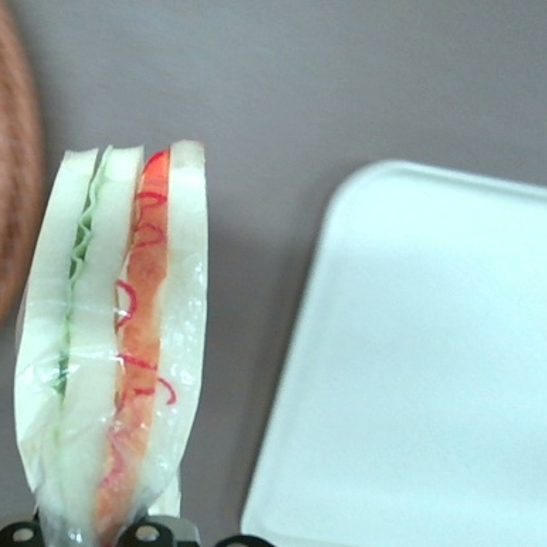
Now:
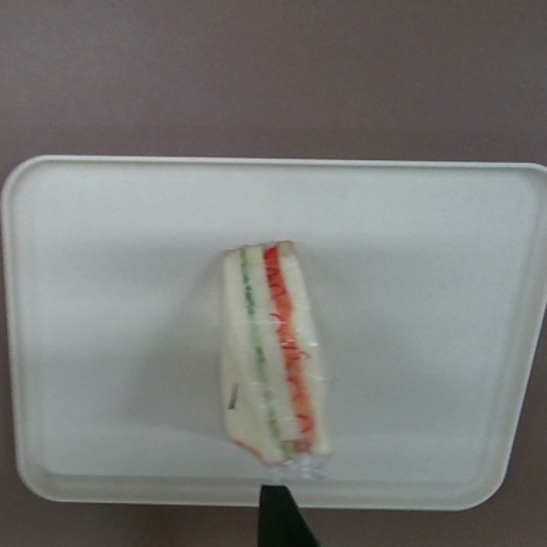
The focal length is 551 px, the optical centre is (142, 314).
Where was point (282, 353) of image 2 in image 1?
out of view
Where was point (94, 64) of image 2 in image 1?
[493, 57]
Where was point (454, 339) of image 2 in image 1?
out of view
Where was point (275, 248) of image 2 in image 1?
out of view
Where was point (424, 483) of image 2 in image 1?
out of view
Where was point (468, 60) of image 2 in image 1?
out of view
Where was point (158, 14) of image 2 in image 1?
out of view
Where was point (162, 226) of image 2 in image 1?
[504, 269]
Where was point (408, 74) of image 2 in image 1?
out of view
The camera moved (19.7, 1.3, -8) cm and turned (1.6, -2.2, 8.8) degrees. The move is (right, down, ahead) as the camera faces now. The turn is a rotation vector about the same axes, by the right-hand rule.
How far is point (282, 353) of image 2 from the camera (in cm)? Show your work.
In image 1: out of view, so can't triangulate
Estimated depth ≈ 33.3 cm
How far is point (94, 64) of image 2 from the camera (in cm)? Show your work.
In image 1: (493, 57)
Lens distortion: small
Corrected for the turn = (493, 57) rotated by (-1.6, 2.2, -8.8) degrees = (475, 17)
Disparity in x = 475 - 94 = 381 px
Pixels from centre = 475 - 142 = 333 px
Depth = (focal length * move right - pixels from centre * move ahead) / disparity = (551 * 19.7 - 333 * (-8)) / 381 = (10854.7 - (-2664)) / 381 = 13518.7 / 381 = 35.5 cm
